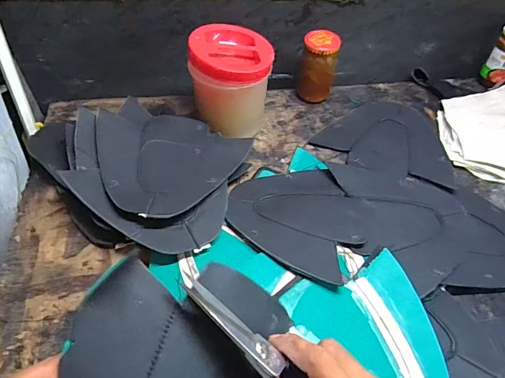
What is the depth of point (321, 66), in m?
0.64
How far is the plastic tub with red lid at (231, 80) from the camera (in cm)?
58.6
